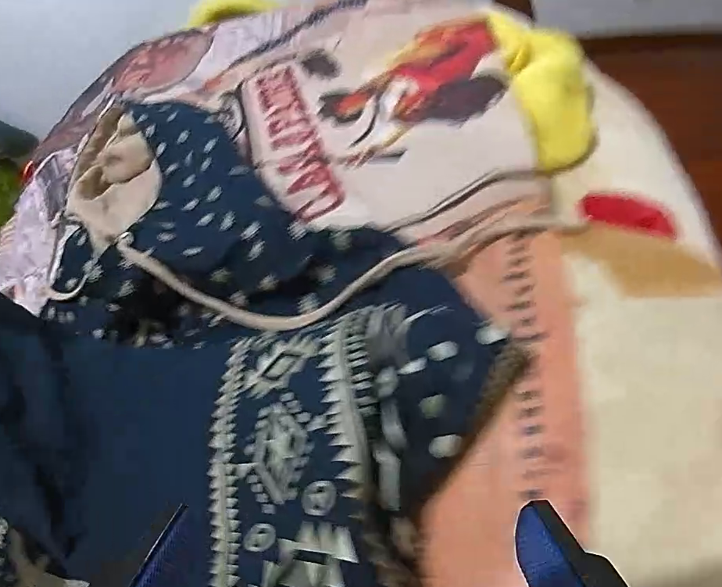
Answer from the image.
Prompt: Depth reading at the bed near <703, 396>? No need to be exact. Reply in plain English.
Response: The camera is separated from the bed near <703, 396> by 0.15 m.

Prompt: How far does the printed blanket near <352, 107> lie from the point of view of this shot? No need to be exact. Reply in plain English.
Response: The distance from the camera to the printed blanket near <352, 107> is 0.38 m.

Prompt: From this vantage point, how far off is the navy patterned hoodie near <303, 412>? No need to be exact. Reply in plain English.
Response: The camera depth at the navy patterned hoodie near <303, 412> is 0.18 m.

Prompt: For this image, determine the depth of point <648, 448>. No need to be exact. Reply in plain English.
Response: The camera is separated from point <648, 448> by 0.14 m.

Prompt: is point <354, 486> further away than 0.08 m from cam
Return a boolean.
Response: true

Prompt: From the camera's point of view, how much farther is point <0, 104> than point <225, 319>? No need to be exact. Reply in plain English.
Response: In this image, point <0, 104> is behind point <225, 319> by roughly 1.00 m.

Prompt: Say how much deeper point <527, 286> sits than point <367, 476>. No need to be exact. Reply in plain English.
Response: Taking point <367, 476> as the reference, point <527, 286> is farther away by 0.04 m.

